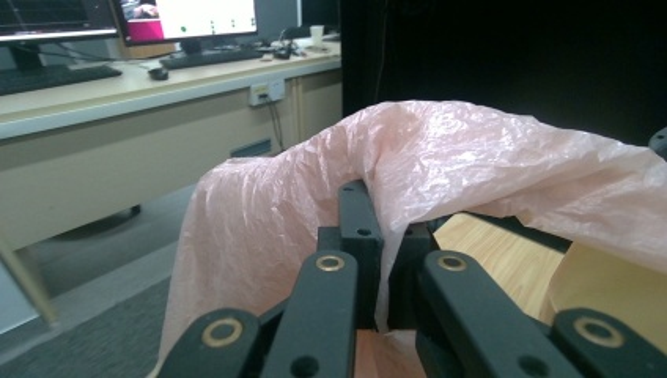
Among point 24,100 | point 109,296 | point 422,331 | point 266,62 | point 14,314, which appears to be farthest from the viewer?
point 266,62

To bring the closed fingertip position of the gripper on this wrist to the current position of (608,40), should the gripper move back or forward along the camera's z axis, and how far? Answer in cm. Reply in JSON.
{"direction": "forward", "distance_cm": 85.9}

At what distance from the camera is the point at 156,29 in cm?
141.2

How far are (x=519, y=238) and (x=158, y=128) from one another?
1.190 metres

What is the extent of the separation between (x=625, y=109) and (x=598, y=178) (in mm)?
1229

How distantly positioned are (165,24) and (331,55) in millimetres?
732

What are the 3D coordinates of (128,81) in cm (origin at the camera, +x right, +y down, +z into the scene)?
(-74.1, -38.7, 121.6)

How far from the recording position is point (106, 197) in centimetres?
120.5

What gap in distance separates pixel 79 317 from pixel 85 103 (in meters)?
0.771

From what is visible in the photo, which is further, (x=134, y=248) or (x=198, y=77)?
(x=134, y=248)

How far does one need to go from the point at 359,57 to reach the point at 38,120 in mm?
1115

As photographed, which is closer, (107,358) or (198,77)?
(107,358)

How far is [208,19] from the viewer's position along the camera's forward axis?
153.4cm

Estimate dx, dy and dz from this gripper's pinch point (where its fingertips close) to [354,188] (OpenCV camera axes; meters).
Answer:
(-0.003, -0.008, 0.001)

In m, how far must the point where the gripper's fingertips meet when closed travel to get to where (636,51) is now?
1.231

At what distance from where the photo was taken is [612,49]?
3.195 feet

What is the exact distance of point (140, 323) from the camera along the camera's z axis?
1.206 metres

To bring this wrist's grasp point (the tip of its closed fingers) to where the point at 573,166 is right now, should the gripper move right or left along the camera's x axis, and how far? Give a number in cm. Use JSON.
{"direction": "right", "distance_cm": 5.8}

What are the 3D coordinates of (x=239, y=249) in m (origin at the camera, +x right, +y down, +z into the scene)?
(-0.043, 0.028, 0.155)

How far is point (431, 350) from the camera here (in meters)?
0.071

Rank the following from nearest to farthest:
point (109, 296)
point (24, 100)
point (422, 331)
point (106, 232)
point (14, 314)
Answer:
point (422, 331) < point (24, 100) < point (14, 314) < point (109, 296) < point (106, 232)

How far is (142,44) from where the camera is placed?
55.20 inches

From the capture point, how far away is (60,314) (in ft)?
4.074

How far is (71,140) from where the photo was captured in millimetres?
1055

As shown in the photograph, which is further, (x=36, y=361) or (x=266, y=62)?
(x=266, y=62)

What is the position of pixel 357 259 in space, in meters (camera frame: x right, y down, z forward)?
(0.006, 0.017, 0.082)

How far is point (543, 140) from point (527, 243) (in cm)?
67.5
